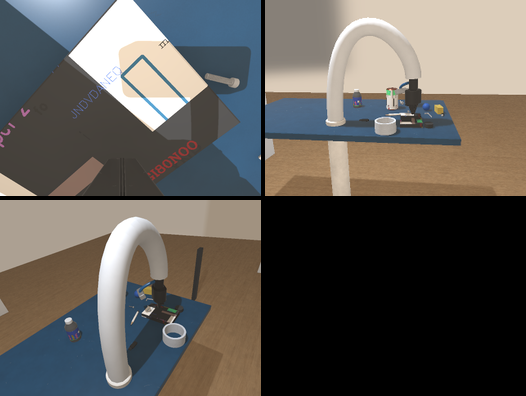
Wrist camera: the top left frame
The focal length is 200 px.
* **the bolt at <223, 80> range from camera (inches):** 5
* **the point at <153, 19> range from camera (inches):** 5
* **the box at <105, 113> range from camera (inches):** 5
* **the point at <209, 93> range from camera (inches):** 5
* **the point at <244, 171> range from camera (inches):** 7
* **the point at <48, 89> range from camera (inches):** 4
